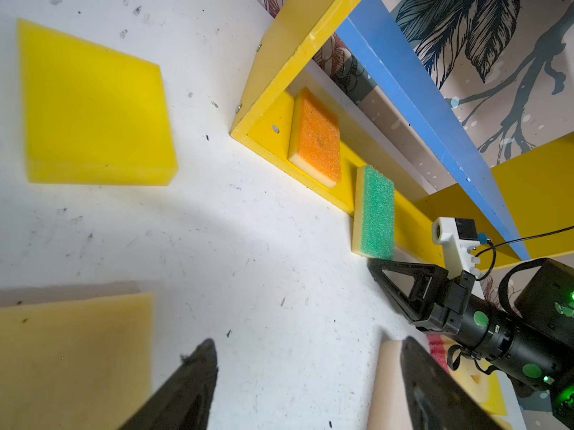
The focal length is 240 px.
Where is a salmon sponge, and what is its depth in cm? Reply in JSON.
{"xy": [315, 133], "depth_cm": 29.8}
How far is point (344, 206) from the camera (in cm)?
33.1
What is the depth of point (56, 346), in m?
0.104
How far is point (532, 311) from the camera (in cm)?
24.7
